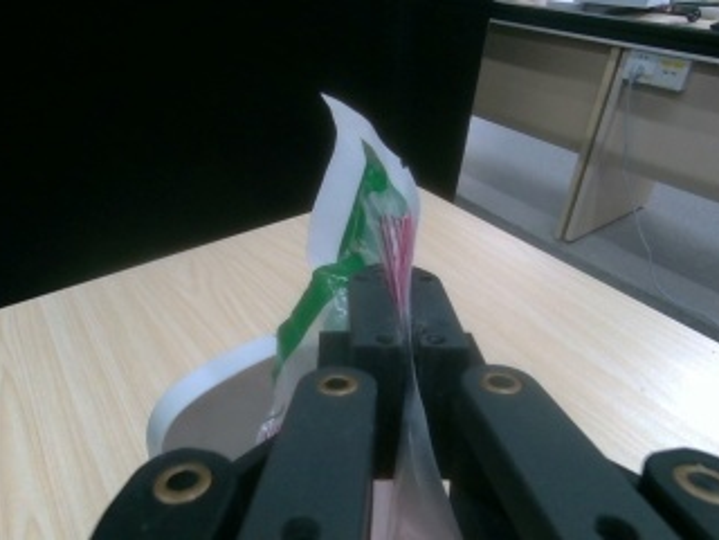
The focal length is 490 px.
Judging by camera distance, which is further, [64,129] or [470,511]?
[64,129]

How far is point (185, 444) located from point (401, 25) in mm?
1197

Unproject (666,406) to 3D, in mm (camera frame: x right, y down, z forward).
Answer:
(242, 108, 392)

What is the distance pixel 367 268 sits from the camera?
4.67 inches

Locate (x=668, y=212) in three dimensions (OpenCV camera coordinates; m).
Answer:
(1.283, -0.238, 2.065)

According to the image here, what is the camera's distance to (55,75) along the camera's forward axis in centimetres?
82.4

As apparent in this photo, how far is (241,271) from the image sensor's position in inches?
20.12

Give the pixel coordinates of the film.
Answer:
(362, 208)

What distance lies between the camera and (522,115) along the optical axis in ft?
5.900

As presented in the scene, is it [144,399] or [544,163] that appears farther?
[544,163]

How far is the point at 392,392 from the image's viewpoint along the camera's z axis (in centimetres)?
8.0

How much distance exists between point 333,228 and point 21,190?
978 mm

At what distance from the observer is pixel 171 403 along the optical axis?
0.153 meters

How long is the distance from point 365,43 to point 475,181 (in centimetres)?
128.3

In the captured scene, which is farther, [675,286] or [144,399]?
[675,286]

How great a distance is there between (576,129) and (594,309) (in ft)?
4.488

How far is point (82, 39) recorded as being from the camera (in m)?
0.820

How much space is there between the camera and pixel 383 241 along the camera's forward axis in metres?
0.114
